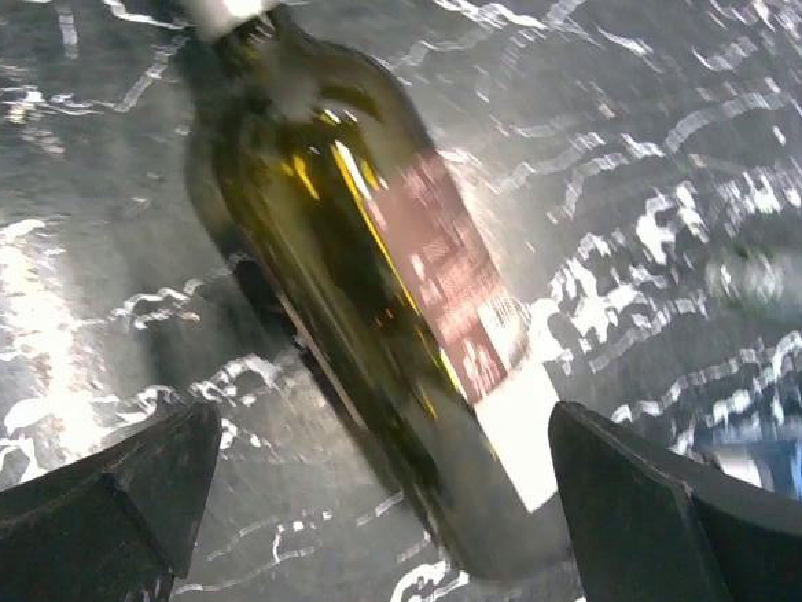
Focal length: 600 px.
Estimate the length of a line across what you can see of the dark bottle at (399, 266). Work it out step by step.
Actual span ≈ 7.1 cm
Edge pixels: (294, 323), (474, 226)
Apparent span = √((474 - 294)² + (323 - 226)²) = 204 px
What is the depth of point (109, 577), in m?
0.091
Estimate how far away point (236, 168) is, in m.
0.186
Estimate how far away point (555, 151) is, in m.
0.282
